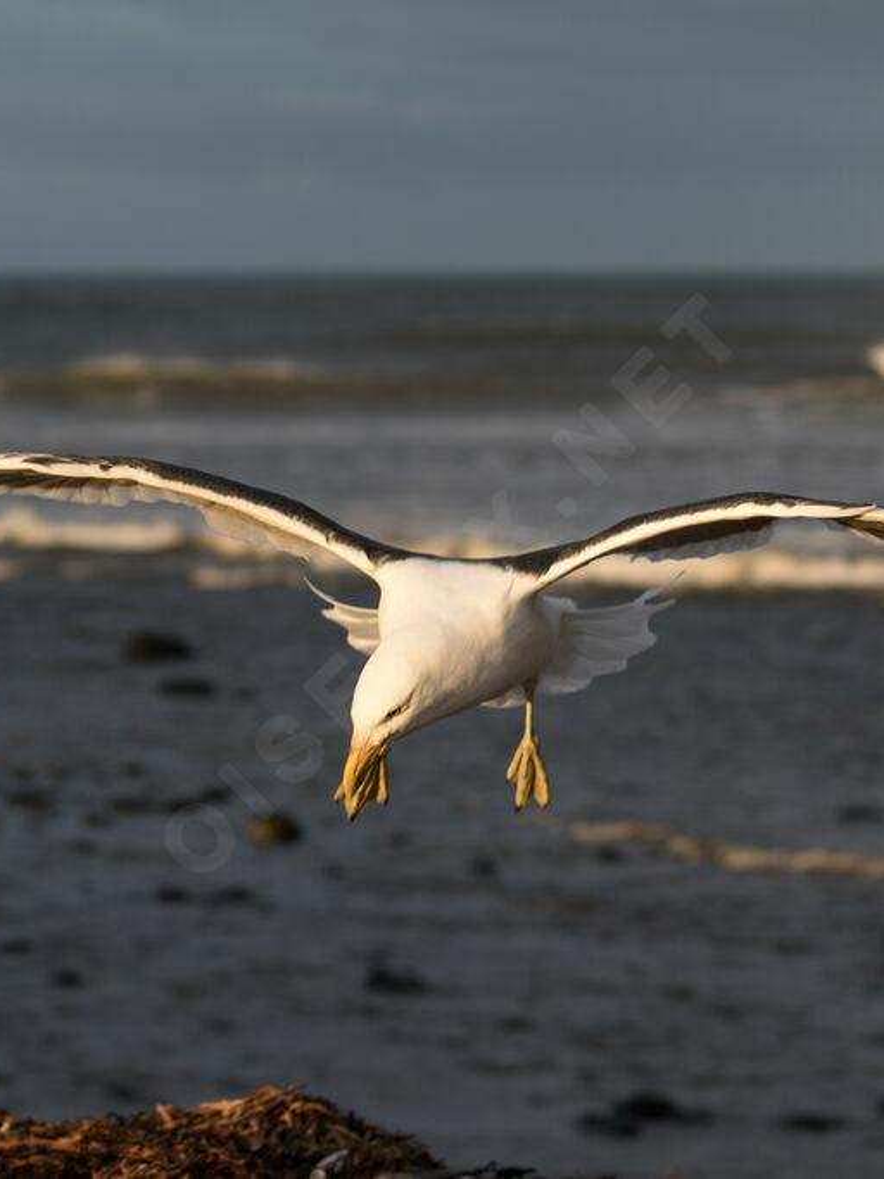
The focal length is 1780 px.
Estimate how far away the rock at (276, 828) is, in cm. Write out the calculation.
Endpoints: (249, 830), (303, 830)
True size: about 24.9 cm
Apparent size = 303 - 249 = 54 px
Distance from the camera = focal length * true size / apparent size = 1780 * 24.9 / 54 = 820.8 cm
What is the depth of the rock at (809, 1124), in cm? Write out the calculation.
Endpoints: (780, 1121), (845, 1124)
True size: about 19.9 cm
Apparent size = sqrt((845 - 780)^2 + (1124 - 1121)^2) = 65 px
Distance from the camera = focal length * true size / apparent size = 1780 * 19.9 / 65 = 545.0 cm
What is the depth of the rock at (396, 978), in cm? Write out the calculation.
Endpoints: (365, 973), (429, 989)
True size: about 24.2 cm
Apparent size = sqrt((429 - 365)^2 + (989 - 973)^2) = 66 px
Distance from the camera = focal length * true size / apparent size = 1780 * 24.2 / 66 = 652.7 cm
